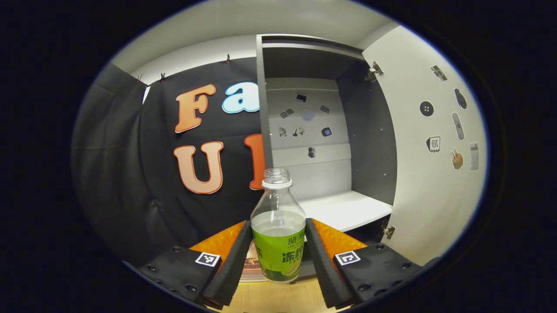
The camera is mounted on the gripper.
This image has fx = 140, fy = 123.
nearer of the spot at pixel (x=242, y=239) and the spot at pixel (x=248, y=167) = spot at pixel (x=242, y=239)
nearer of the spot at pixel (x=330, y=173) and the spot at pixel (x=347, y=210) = spot at pixel (x=347, y=210)
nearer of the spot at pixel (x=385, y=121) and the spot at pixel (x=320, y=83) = spot at pixel (x=385, y=121)
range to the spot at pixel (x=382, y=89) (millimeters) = 283
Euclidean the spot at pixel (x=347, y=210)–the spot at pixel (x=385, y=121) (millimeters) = 347
